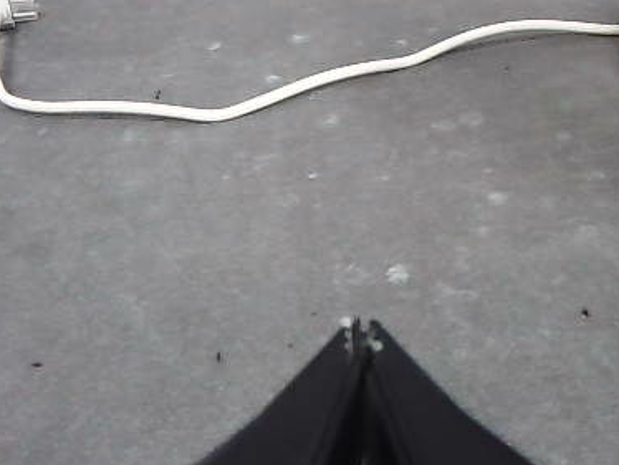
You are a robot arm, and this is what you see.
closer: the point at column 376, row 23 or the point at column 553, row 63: The point at column 553, row 63.
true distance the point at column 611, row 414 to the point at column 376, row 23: 392 mm.
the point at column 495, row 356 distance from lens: 280 mm.
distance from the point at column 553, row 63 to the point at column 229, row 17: 274 mm.
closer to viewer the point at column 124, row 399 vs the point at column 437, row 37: The point at column 124, row 399.
